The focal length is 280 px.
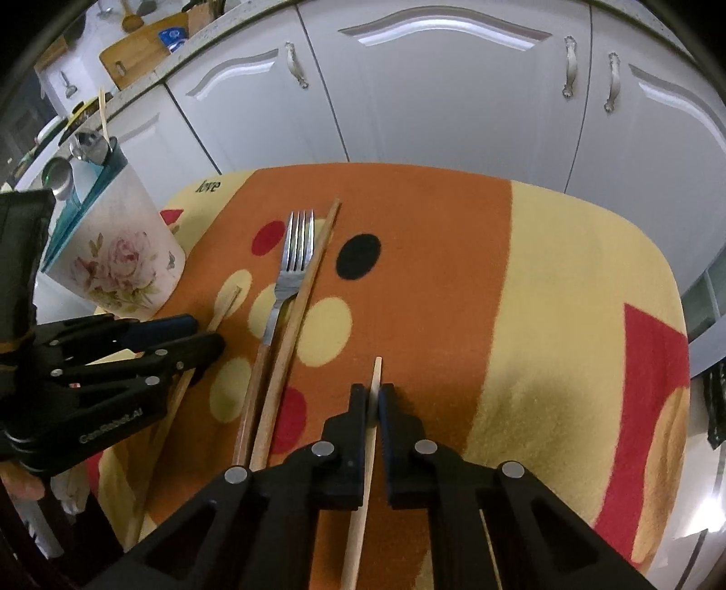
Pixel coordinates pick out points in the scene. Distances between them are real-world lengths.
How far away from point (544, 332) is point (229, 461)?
0.594 ft

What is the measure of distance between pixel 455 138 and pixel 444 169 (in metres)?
0.294

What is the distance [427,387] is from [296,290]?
0.095 m

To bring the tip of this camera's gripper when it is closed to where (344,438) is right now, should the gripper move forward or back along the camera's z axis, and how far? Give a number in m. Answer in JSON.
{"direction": "back", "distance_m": 0.043}

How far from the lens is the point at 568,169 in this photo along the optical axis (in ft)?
1.092

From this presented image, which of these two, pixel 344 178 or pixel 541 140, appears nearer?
pixel 344 178

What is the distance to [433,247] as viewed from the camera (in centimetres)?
16.2

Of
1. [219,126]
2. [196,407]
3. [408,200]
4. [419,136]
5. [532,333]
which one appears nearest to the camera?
[532,333]

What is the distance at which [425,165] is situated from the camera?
47.4cm

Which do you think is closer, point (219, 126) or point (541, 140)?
point (541, 140)

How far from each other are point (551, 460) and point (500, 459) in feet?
0.085

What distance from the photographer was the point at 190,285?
0.200 m

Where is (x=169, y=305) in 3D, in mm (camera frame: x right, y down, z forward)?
(-168, -14, 197)

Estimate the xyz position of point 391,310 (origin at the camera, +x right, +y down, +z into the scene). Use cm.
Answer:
(1.4, -0.6, 14.8)

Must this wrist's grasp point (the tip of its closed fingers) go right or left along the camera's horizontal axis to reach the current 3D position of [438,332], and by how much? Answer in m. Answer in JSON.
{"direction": "right", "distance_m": 0.035}

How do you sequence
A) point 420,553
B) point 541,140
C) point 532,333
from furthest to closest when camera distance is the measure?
point 541,140
point 532,333
point 420,553

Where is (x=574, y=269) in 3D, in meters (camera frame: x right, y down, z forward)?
(0.128, -0.032, 0.134)

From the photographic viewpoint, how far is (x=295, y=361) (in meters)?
0.146

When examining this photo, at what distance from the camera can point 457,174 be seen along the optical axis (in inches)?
7.50

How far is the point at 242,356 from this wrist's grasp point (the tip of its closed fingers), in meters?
0.081

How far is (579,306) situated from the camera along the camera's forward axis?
0.406 feet

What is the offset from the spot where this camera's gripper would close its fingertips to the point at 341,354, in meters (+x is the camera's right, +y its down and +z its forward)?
(-0.013, -0.020, 0.013)

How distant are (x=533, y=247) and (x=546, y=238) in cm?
1.5

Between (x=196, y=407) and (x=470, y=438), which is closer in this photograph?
(x=470, y=438)

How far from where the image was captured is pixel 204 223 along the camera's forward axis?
0.242 metres

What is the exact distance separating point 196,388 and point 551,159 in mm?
561

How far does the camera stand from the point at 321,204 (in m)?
0.205
